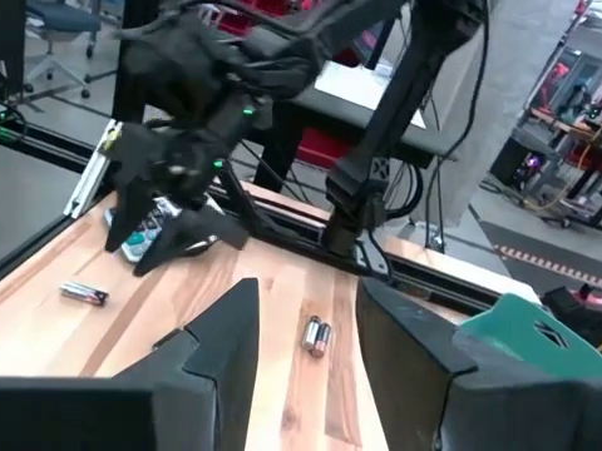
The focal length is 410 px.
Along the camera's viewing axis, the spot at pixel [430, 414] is 6.8 cm out.
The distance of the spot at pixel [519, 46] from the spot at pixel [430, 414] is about 226.7 cm.
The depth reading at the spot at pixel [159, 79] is 33.6 cm.
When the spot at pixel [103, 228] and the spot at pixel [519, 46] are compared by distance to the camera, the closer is the spot at pixel [103, 228].
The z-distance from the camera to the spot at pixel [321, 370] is 45.8 cm.
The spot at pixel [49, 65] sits 307.2 cm from the camera.
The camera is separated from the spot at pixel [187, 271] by 51.6 cm.
